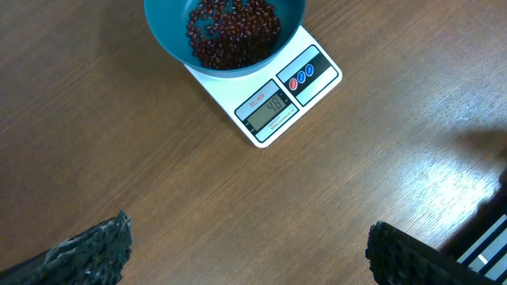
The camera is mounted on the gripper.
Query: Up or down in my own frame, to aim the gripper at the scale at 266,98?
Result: down
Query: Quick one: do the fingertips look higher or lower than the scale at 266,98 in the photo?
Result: lower
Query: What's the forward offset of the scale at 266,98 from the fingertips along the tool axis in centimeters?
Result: approx. 25.6cm
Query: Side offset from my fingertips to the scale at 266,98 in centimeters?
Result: right 1.6cm
